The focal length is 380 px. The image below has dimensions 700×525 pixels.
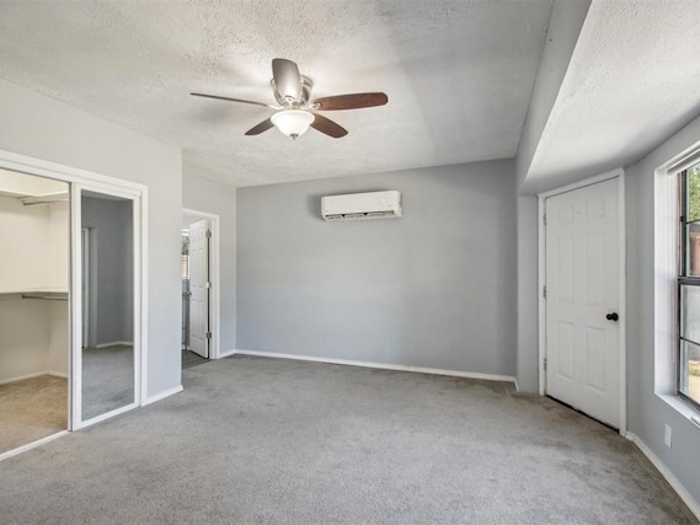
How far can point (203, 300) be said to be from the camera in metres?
5.17

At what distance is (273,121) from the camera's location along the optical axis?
92.0 inches

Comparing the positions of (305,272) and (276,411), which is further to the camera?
(305,272)

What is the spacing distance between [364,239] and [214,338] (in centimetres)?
245

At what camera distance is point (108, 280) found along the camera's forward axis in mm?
3162

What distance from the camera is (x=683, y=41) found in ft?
4.19

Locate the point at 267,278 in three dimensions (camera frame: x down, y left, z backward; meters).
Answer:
(0.23, 1.18, -5.33)

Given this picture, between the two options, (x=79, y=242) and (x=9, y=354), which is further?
(x=9, y=354)

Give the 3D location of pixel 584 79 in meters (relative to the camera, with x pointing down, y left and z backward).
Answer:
(-0.72, -0.92, -1.53)

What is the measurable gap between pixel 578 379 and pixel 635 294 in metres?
1.00

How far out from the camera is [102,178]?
294 centimetres

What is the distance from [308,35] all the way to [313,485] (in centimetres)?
243

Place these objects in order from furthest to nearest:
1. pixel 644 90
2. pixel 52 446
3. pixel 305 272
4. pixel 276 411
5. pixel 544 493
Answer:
pixel 305 272, pixel 276 411, pixel 52 446, pixel 544 493, pixel 644 90

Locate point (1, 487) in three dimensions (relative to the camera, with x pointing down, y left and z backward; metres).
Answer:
(1.27, 1.96, -2.05)

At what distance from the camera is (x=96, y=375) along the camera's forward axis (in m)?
2.98

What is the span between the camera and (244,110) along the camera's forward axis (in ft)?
9.22

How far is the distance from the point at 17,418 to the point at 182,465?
173 centimetres

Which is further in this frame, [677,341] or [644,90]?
[677,341]

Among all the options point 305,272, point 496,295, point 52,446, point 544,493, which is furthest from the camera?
point 305,272

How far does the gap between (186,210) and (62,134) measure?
199 cm

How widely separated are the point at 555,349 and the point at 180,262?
3.70m

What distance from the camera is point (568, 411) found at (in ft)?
11.0

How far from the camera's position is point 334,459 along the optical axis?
246 centimetres
